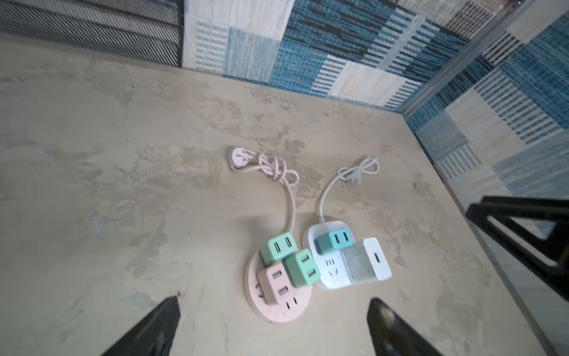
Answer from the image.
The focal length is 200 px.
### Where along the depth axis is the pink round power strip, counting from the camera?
Its depth is about 26.9 centimeters.

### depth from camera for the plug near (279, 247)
Roughly 26.6 centimeters from the viewpoint.

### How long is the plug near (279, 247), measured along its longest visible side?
Around 5.3 centimeters, longest side.

